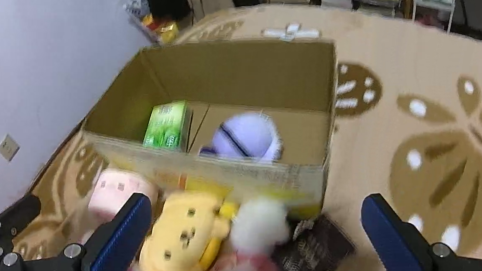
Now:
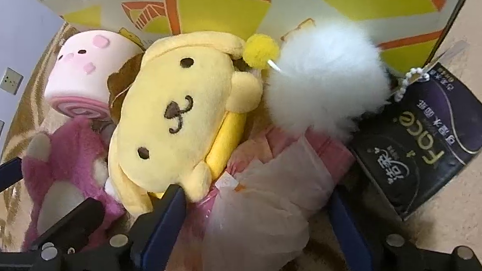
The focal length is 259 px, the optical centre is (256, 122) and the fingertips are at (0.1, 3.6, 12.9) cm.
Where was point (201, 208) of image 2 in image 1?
out of view
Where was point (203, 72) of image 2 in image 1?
[200, 217]
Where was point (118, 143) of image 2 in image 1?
[150, 249]
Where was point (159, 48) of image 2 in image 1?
[175, 201]
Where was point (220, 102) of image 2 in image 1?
[208, 233]
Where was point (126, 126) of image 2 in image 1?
[156, 241]
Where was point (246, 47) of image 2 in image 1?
[221, 207]
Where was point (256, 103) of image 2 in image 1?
[226, 235]
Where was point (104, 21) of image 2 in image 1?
[136, 170]
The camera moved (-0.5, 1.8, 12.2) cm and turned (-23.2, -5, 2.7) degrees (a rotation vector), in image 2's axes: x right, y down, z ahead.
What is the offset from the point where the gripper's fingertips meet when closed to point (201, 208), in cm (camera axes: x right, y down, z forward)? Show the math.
Same point in image 1: out of view, so can't triangulate
Depth by eye ≈ 11.1 cm
Right of the camera ≈ -2.5 cm
Down from the camera ≈ 3.9 cm
Offset = (right, down, depth) − fingertips = (-2.5, 3.9, 11.1) − (0.1, 3.6, 12.9) = (-2.6, 0.3, -1.8) cm
Between the fingers? maybe
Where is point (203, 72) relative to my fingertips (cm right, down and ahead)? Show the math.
Same point in image 1: (200, 217)
Lens distortion: too large to triangulate
Depth by eye ≈ 11.1 cm
Right of the camera = (x − centre x) × depth / focal length = (203 − 256) × 11.1 / 259 = -2.3 cm
Down from the camera = (y − centre y) × depth / focal length = (72 − 122) × 11.1 / 259 = -2.1 cm
Offset = (right, down, depth) − fingertips = (-2.3, -2.1, 11.1) − (0.1, 3.6, 12.9) = (-2.4, -5.7, -1.8) cm
Between the fingers? no
